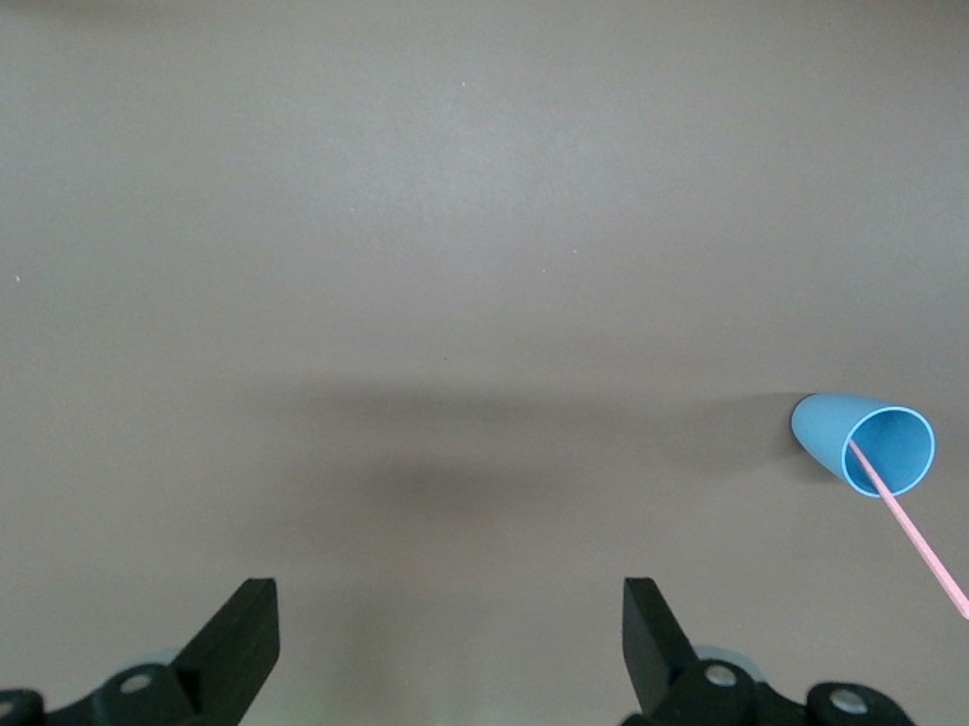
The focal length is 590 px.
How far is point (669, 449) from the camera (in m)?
0.57
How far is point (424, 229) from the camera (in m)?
0.53
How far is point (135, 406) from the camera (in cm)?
54.8
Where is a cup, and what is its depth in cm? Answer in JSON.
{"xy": [871, 445], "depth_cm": 53.4}
